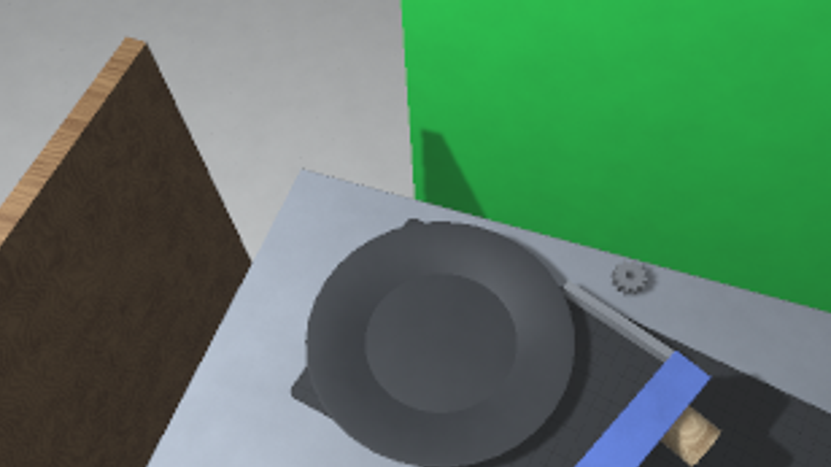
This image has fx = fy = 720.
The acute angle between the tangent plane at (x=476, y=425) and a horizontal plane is 15 degrees.
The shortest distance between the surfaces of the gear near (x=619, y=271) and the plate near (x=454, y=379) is 53 mm.
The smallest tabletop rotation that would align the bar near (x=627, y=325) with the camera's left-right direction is 40 degrees.
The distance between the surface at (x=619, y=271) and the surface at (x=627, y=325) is 56 mm.
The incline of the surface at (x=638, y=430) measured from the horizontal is 0 degrees.
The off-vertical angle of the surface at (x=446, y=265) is 75 degrees.
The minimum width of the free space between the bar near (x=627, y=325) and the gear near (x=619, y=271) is 25 mm.
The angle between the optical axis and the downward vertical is 33 degrees.
